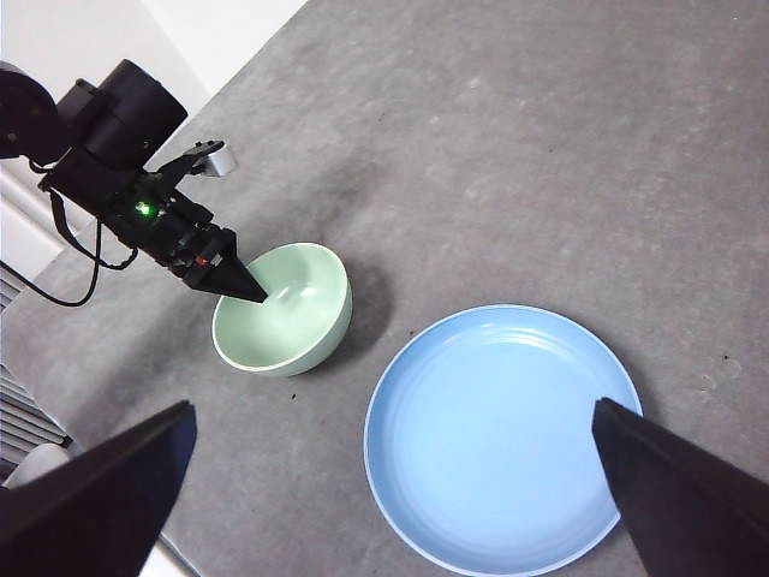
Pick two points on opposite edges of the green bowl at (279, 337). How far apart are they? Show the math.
Actual size ≈ 13.2 cm
Edge pixels: (239, 368), (335, 255)
Size in the image = √((335 - 239)² + (368 - 255)²) = 148 px
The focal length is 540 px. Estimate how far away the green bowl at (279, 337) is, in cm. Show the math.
Distance from the camera = focal length × actual size / size in the image = 540 × 13.2 / 148 = 48.2 cm
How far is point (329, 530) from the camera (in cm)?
41.0
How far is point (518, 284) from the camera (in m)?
0.475
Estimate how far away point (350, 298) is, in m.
0.478
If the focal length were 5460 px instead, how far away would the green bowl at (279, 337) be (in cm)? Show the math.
Distance from the camera = focal length × actual size / size in the image = 5460 × 13.2 / 148 = 487.0 cm
